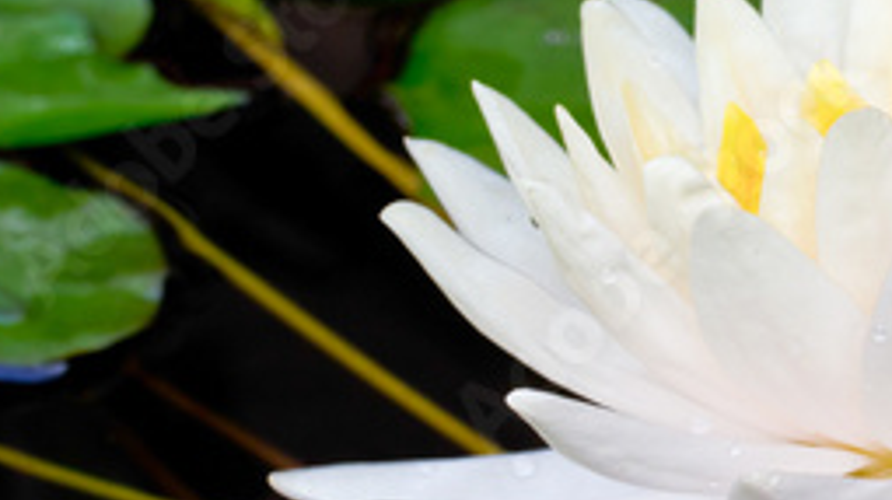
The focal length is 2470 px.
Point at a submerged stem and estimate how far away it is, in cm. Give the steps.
Location: (295, 312)
Edge pixels: (75, 155), (494, 452)
Size in the image = sqrt((494 - 75)**2 + (452 - 155)**2) = 514 px
Real size ~ 7.5 cm
Depth = focal length * real size / size in the image = 2470 * 7.5 / 514 = 36.0 cm
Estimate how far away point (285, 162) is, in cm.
38.9
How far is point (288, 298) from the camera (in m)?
0.362
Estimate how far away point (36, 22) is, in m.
0.383
